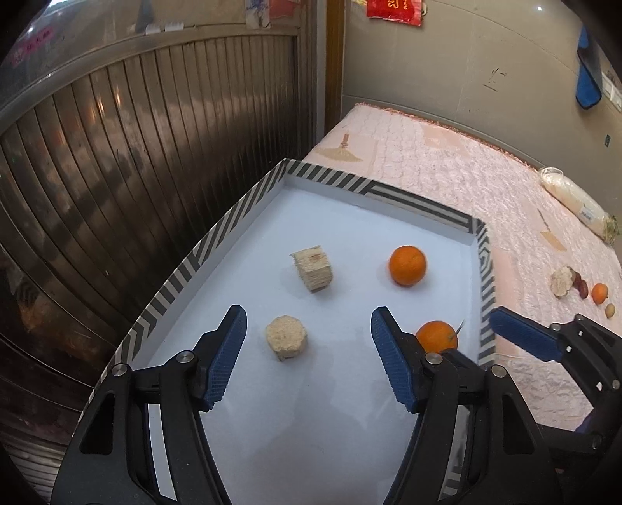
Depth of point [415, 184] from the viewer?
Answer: 285 millimetres
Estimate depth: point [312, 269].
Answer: 163 millimetres
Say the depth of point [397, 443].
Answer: 109 millimetres
